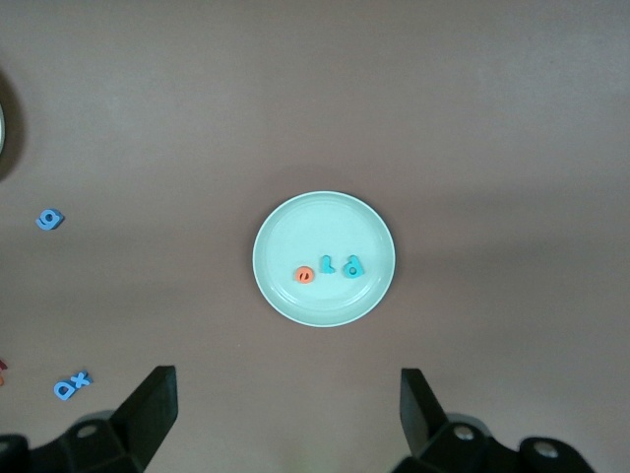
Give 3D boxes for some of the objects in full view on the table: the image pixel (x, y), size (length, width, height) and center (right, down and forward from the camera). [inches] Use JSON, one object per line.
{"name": "light green plate", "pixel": [321, 258], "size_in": [7.6, 7.6, 0.7], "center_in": [0.5, 1.4, 21.6]}

